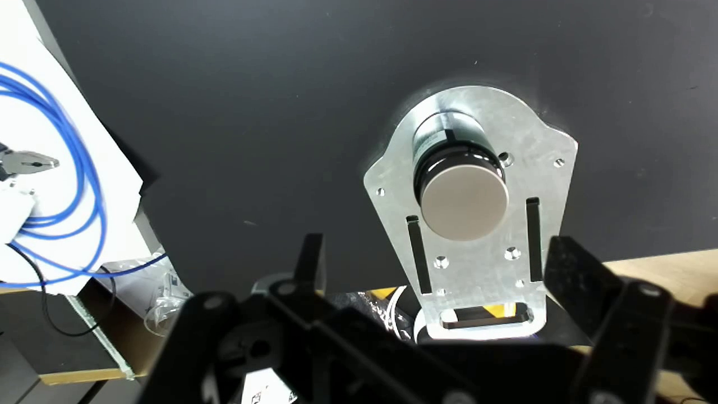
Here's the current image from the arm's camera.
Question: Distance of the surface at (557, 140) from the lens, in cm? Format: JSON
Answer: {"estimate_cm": 35.3}

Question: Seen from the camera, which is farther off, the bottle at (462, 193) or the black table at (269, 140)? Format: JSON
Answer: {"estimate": "black table"}

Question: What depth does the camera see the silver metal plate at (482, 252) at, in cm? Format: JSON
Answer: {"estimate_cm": 41.4}

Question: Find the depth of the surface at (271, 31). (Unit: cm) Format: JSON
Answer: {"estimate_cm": 35.6}

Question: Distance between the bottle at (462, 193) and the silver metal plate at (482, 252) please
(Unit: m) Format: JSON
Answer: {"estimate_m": 0.174}

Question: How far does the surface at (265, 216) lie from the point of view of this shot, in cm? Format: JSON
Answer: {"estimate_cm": 44.5}

